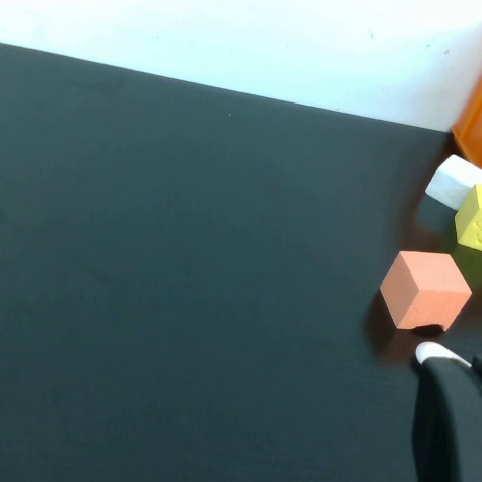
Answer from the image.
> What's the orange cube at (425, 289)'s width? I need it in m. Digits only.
0.057
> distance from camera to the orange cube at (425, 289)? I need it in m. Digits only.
0.375
